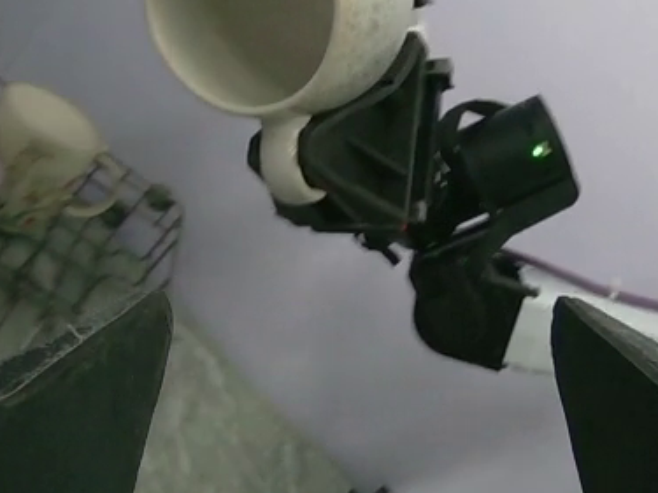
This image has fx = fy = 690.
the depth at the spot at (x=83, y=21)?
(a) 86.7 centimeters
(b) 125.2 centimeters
(a) 86.7 centimeters
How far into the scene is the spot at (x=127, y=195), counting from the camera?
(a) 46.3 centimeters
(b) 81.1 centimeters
(b) 81.1 centimeters
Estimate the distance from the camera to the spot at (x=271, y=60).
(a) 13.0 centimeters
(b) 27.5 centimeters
(b) 27.5 centimeters
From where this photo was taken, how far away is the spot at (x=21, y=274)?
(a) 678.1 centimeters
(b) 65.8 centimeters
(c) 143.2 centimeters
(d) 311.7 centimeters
(b) 65.8 centimeters
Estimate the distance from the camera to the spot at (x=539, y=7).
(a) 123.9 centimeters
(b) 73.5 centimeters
(b) 73.5 centimeters
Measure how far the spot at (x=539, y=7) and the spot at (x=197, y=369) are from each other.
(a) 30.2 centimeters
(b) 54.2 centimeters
(b) 54.2 centimeters
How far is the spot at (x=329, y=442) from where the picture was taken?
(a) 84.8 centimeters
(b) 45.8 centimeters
(a) 84.8 centimeters
